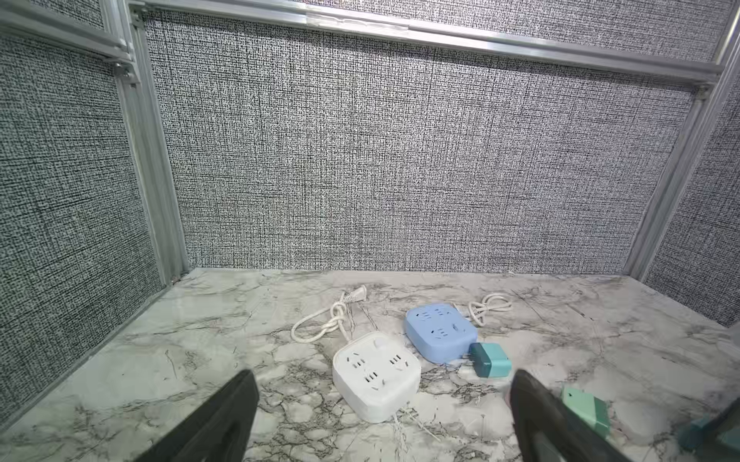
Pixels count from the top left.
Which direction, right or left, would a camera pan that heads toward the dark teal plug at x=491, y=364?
Right

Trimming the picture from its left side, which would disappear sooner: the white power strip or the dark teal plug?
The white power strip

